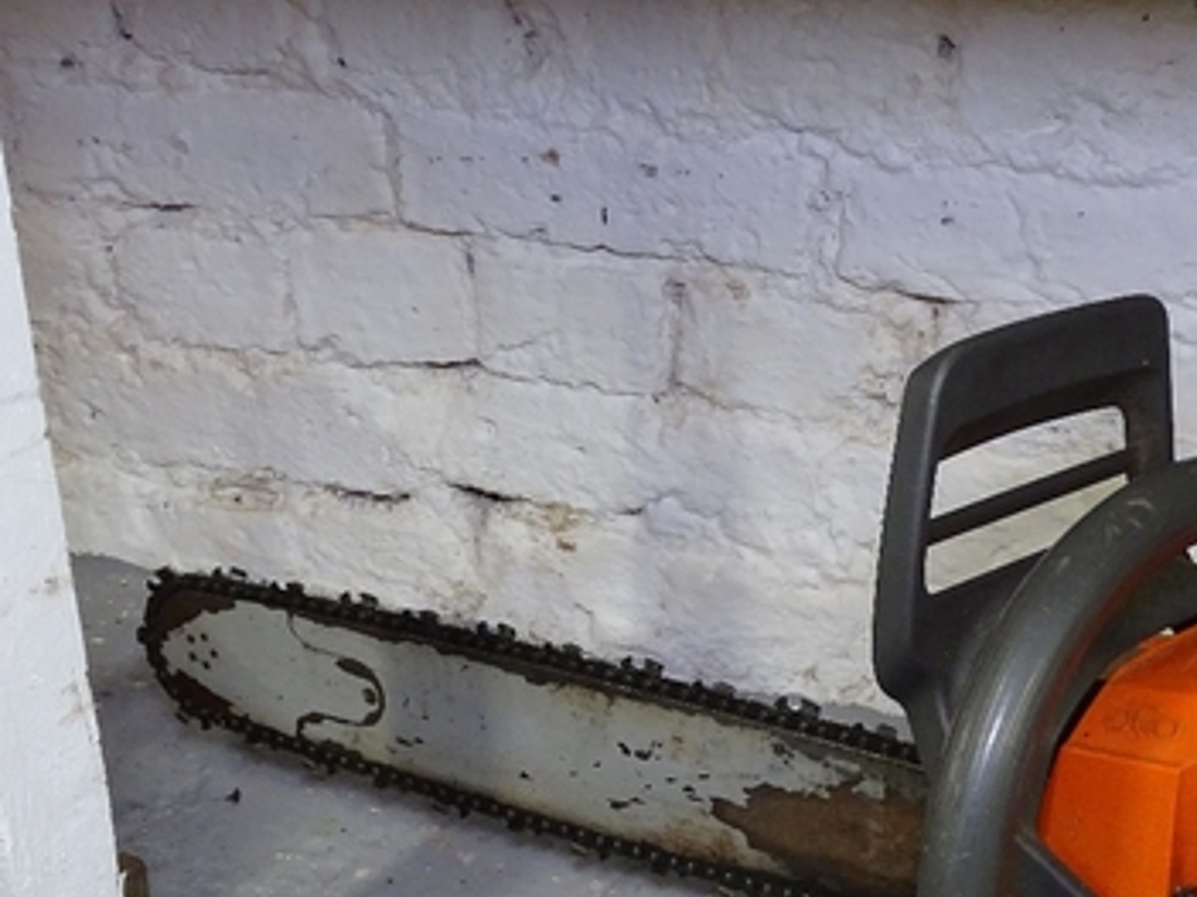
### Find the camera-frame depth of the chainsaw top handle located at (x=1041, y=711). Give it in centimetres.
That's 97.6 cm.

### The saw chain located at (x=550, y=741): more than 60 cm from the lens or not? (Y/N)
Y

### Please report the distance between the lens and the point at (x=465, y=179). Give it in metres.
1.543 m or so.

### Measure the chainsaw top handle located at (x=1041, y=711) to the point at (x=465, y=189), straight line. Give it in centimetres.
It comes to 65.9 cm.

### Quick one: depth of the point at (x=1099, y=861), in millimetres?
It's roughly 1063 mm from the lens.

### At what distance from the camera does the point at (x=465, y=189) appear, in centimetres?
Close to 154.5 cm.

